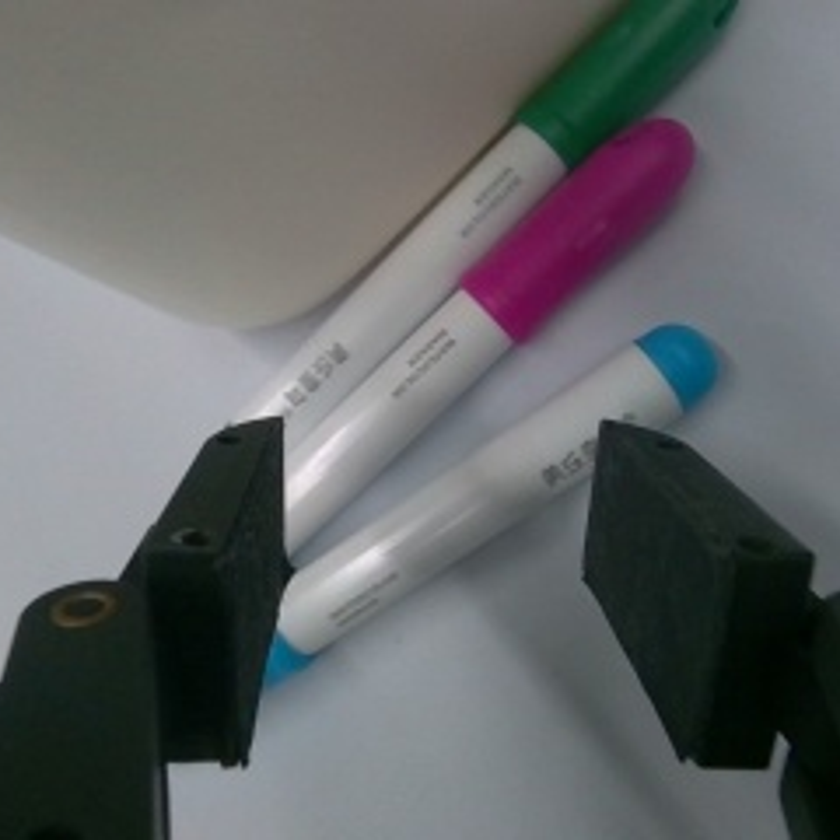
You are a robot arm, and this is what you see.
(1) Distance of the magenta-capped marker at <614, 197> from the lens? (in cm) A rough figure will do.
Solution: 13 centimeters
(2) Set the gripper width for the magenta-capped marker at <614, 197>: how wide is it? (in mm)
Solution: 15 millimeters
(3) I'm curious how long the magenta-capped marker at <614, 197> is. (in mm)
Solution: 46 millimeters
